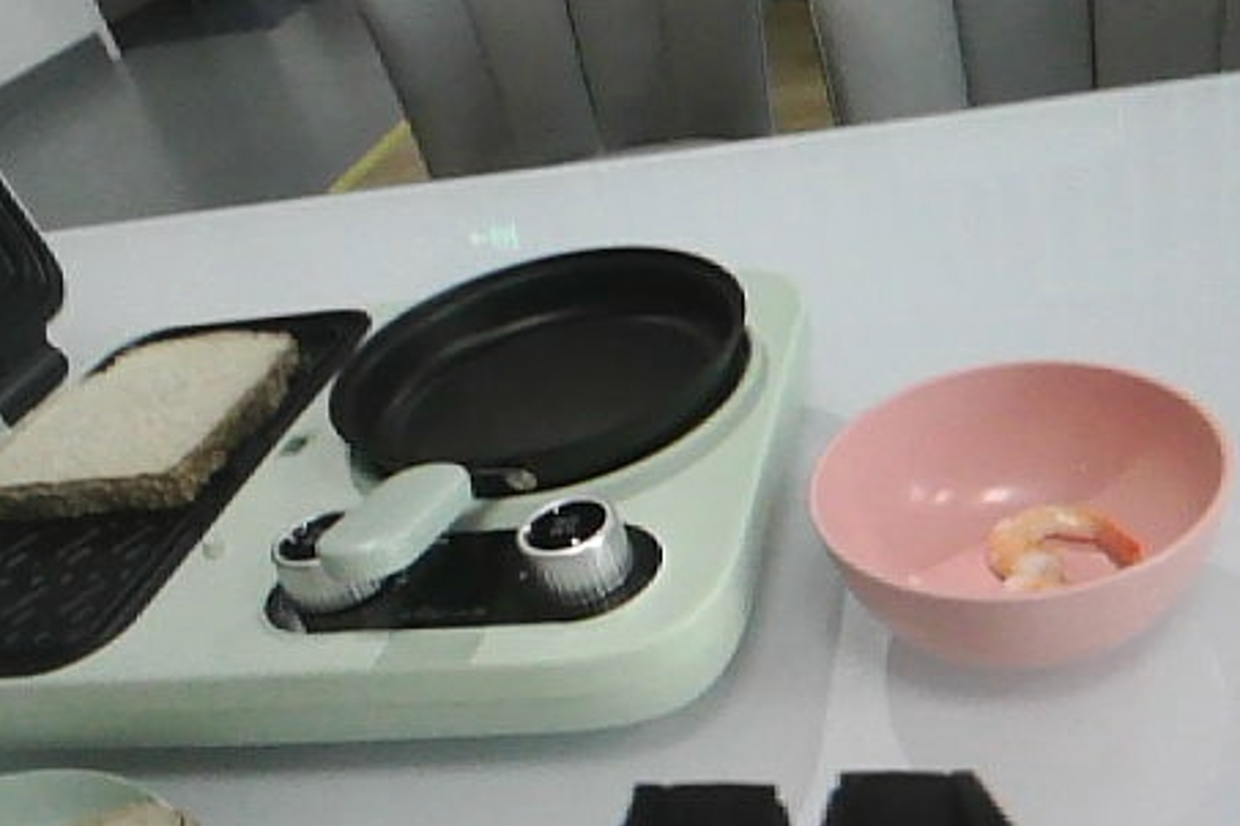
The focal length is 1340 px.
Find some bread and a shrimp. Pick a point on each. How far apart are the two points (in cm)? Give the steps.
Bread: pixel (135, 436), depth ≈ 53.7 cm
Shrimp: pixel (1016, 556), depth ≈ 46.1 cm
Gap in the image plane ≈ 33.9 cm
Depth gap = 53.7 − 46.1 = 7.6 cm
Distance = √(gap in the image plane² + depth gap²) = √(33.9² + 7.6²) = 34.7 cm
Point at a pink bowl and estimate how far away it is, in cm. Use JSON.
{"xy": [962, 449], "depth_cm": 48.3}
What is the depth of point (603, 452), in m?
0.464
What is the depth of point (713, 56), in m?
1.688
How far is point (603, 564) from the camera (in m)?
0.410
